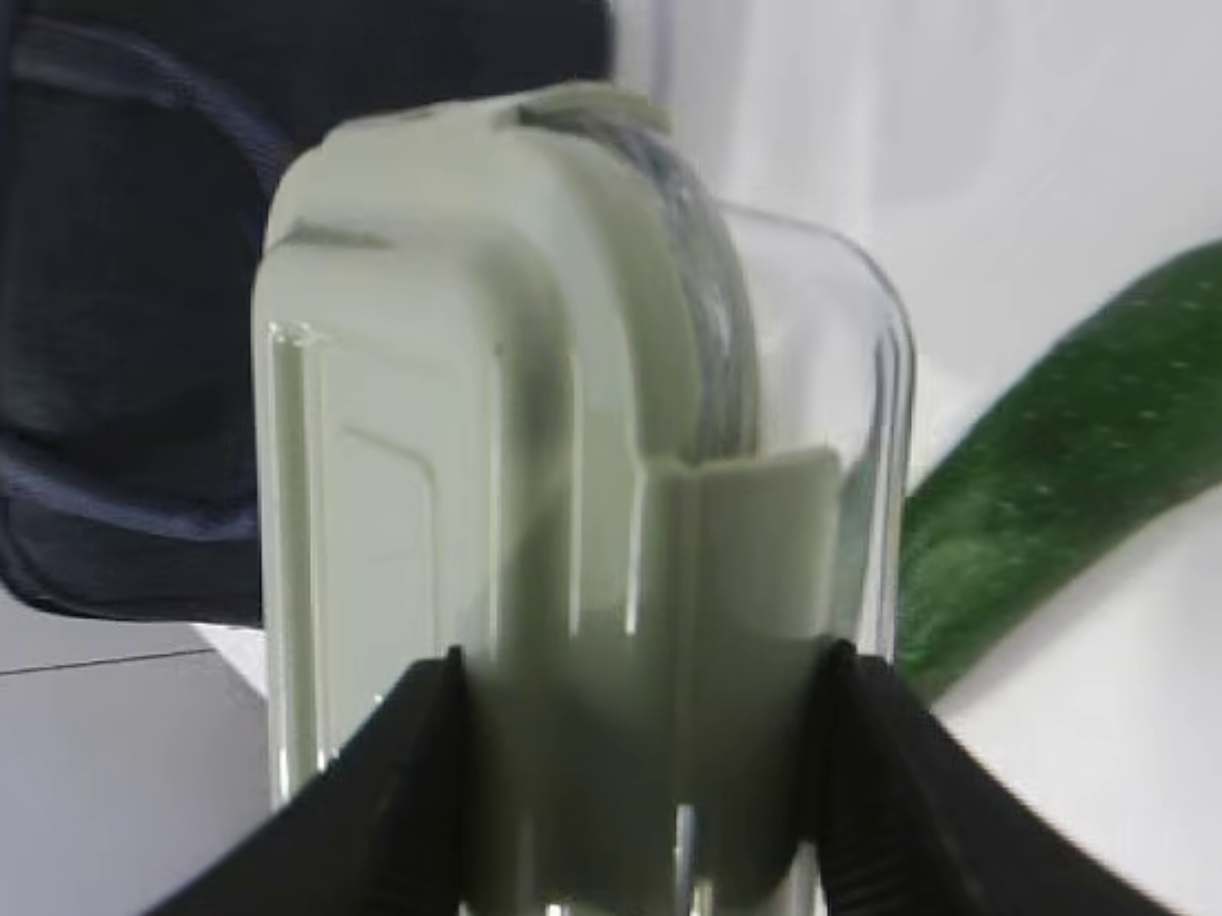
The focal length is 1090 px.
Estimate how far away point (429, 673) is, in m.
0.11
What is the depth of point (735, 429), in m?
0.10
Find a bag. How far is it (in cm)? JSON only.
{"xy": [118, 134], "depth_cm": 30.8}
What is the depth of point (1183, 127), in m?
0.24
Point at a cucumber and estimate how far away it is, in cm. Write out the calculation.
Location: (1212, 355)
Opposite edges: (1039, 363), (1154, 515)
Span in the image = √((1154 - 1039)² + (515 - 363)²) = 191 px
Actual span ≈ 3.9 cm
Distance from the camera = focal length × actual span / span in the image = 1090 × 3.9 / 191 = 22.3 cm
